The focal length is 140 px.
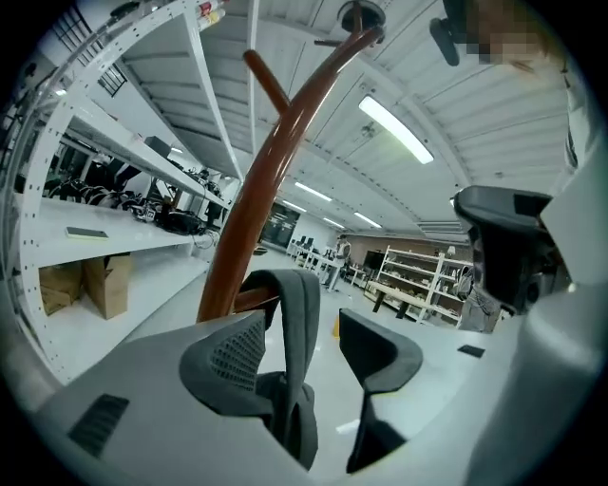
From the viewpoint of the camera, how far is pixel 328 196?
4753 millimetres

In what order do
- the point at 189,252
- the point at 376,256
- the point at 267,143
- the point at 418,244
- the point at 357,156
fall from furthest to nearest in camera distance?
the point at 376,256 → the point at 418,244 → the point at 357,156 → the point at 189,252 → the point at 267,143

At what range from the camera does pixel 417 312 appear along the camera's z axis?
3.331m

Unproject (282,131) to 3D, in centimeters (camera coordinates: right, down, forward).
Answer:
(-2.0, -10.1, 11.0)

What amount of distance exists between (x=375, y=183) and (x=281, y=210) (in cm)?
323.6

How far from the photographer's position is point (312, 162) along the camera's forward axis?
10.543 ft

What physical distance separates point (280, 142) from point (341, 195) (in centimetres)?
457.7

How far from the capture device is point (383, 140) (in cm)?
180.1

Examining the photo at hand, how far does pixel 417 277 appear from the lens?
3.668 meters

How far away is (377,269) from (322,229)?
8.016 ft

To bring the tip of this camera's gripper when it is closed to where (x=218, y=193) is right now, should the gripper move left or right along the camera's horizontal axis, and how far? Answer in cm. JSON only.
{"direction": "left", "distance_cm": 97.7}

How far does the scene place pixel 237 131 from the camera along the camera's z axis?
4.330 feet

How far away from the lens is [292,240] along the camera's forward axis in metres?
5.121

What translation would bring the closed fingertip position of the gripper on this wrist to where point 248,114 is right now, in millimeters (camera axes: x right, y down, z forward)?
(-520, -1237, 898)

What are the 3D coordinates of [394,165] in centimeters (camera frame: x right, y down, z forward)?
(167.0, -143.3, 221.3)

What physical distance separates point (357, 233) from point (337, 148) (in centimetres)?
340.7

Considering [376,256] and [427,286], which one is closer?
[427,286]

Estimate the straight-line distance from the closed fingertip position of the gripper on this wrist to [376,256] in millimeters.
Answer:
5406

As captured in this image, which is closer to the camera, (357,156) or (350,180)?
(357,156)

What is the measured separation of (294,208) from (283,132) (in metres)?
5.101

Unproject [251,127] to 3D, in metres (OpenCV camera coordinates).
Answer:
(-0.541, -1.181, 1.188)

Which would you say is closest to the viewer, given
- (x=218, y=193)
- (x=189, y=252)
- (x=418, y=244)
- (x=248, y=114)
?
(x=248, y=114)

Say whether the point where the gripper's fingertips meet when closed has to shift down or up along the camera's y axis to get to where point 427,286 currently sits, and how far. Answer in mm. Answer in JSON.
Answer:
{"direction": "down", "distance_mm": 1154}

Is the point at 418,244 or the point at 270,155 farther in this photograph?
the point at 418,244

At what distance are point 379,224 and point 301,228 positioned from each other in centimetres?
283.9

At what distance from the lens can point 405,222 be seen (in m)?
4.100

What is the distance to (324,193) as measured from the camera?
468.2 cm
